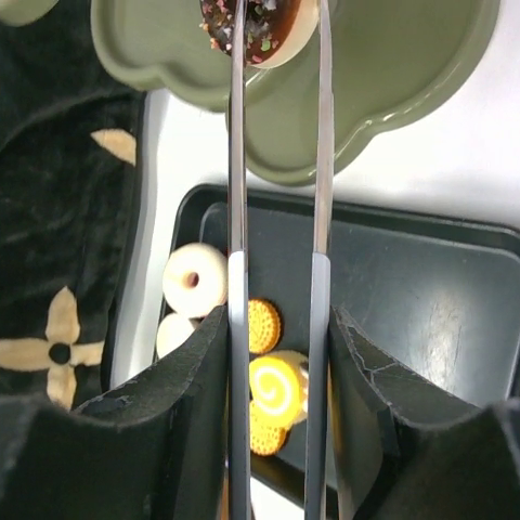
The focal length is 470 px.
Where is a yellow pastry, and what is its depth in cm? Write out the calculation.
Location: (278, 378)
Opposite edges: (278, 351), (278, 426)
Size in the image = 426 − 351 = 75 px
Actual size ≈ 5.9 cm
Distance from the camera = focal length × actual size / size in the image = 470 × 5.9 / 75 = 37.0 cm
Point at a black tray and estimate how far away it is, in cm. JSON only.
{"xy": [444, 281], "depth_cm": 33.0}
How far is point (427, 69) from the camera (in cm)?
33.8
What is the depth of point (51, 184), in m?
0.465
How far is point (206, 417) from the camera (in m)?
0.098
